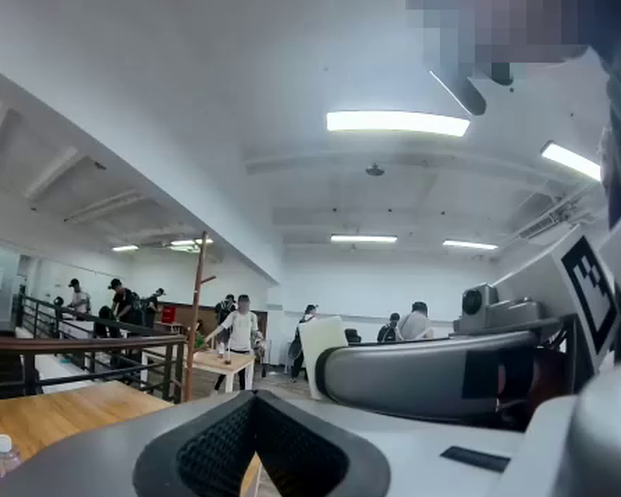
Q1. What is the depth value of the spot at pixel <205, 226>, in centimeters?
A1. 195.4 cm

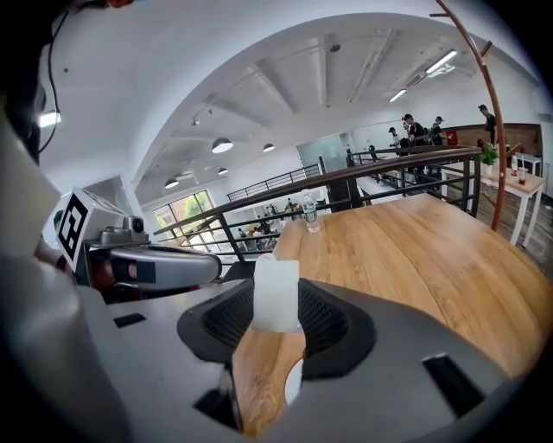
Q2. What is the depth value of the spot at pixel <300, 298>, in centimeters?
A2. 8.7 cm

